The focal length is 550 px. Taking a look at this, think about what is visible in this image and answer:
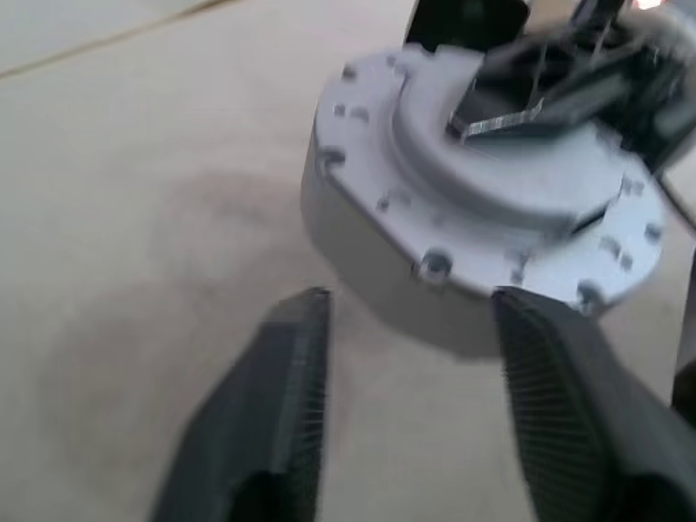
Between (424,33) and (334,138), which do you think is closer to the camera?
(334,138)

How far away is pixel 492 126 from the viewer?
0.371 ft

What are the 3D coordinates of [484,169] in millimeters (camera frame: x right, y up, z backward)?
(28, 19, -109)

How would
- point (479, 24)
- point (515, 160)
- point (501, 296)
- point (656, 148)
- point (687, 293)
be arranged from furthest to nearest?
1. point (687, 293)
2. point (479, 24)
3. point (656, 148)
4. point (515, 160)
5. point (501, 296)

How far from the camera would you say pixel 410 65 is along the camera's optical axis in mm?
137

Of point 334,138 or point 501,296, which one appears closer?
point 501,296

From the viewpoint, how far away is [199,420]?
65 mm

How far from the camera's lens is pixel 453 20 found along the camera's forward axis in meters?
0.204

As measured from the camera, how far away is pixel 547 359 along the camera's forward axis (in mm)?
71

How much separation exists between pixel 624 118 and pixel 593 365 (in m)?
0.107

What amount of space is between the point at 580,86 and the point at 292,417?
106mm

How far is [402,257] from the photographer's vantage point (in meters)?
0.104

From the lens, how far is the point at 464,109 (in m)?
0.115

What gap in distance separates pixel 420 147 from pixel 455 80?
27 mm

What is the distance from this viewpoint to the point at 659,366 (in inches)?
9.75

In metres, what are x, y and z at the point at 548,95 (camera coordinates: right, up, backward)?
(0.045, 0.037, -0.120)

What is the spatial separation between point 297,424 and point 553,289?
0.064m

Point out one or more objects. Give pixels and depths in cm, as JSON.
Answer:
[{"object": "lid", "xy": [506, 159], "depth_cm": 11.3}]
